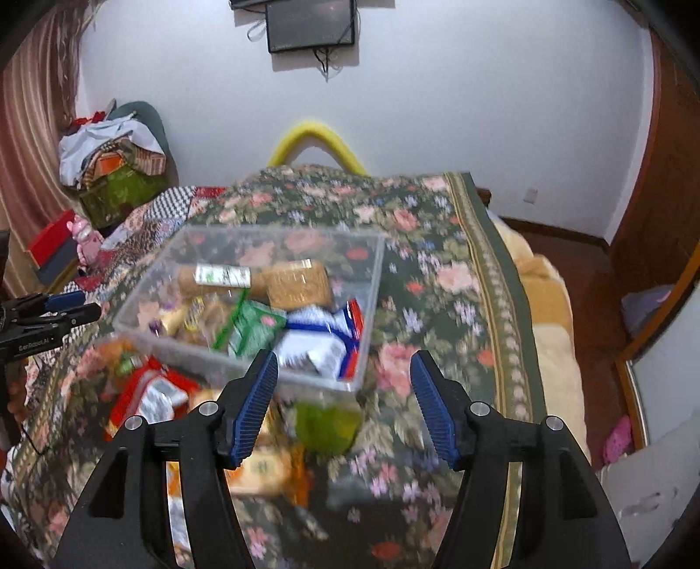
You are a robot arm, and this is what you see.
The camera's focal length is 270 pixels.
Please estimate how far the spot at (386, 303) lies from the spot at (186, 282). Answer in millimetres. Just about 216 millimetres.
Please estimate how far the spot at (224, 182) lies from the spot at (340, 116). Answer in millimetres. Just about 779 millimetres.
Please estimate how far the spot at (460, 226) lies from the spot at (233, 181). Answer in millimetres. Just about 1415 millimetres.
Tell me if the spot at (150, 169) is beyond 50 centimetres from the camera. yes
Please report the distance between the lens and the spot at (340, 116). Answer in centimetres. Roughly 112.2 centimetres.
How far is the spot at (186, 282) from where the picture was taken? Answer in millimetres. Estimated at 245 millimetres.
